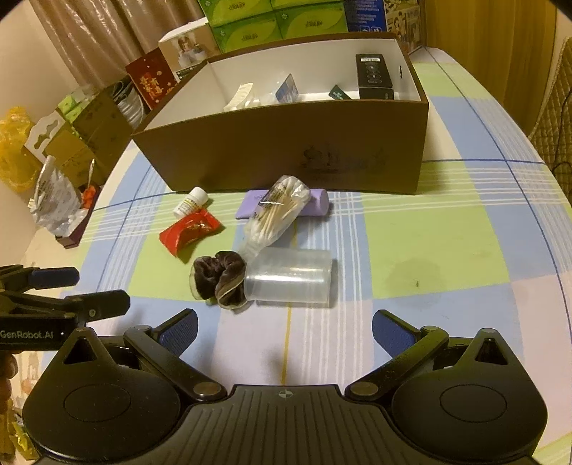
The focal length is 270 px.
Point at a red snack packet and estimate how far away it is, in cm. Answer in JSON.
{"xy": [199, 223], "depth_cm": 30.5}
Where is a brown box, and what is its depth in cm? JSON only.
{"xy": [320, 139], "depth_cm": 24.1}
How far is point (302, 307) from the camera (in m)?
0.240
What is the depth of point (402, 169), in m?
0.247
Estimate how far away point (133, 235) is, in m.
0.358
